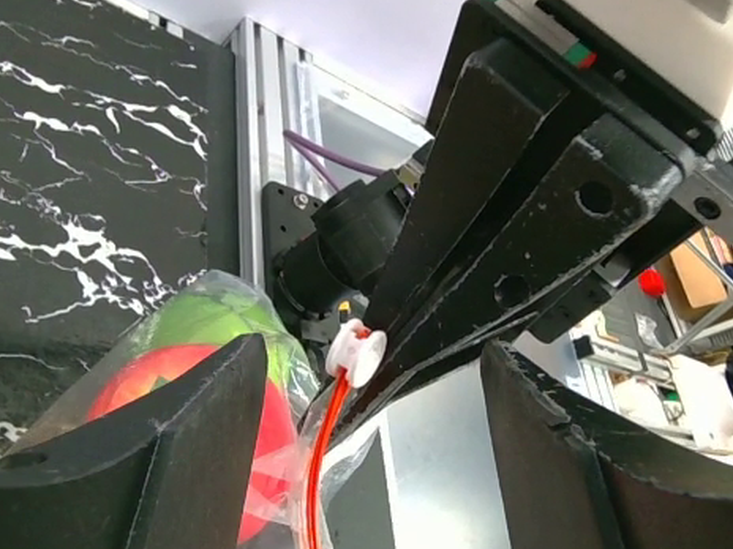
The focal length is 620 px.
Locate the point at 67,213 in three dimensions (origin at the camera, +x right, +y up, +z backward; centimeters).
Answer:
(-20.6, 4.2, -42.8)

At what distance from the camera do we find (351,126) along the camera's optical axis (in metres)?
0.712

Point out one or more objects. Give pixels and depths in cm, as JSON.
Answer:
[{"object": "green fruit", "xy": [214, 314], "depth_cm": 29.7}]

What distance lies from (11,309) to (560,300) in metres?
0.336

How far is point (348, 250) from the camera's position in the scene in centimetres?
43.8

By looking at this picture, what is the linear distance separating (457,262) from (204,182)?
0.408 meters

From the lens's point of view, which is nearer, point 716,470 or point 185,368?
point 716,470

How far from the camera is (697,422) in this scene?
0.953 meters

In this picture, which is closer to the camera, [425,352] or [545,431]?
[545,431]

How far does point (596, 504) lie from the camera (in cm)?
7.3

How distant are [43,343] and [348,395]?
28.3 cm

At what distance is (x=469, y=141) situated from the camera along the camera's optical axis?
0.458ft

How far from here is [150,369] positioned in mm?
240

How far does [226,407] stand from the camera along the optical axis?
0.115 meters

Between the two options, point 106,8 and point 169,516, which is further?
point 106,8

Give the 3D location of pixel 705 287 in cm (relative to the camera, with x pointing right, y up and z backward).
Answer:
(192.9, -7.6, -344.0)

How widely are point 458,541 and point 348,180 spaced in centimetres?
37.1

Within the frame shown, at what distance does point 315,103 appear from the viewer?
0.674m
